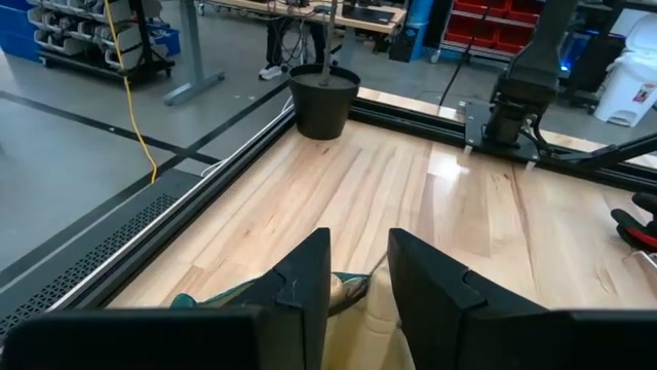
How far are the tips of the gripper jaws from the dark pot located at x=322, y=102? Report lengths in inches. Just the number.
17.3
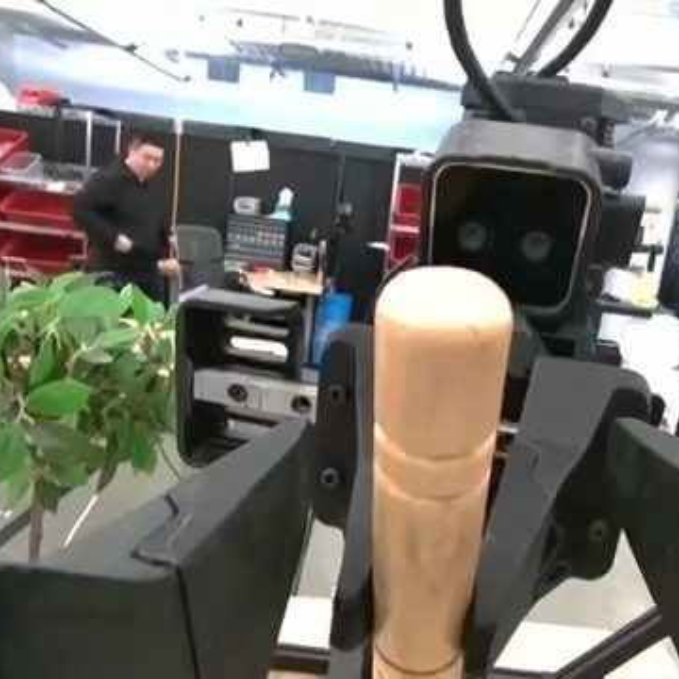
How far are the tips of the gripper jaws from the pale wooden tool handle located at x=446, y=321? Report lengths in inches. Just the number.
1.8
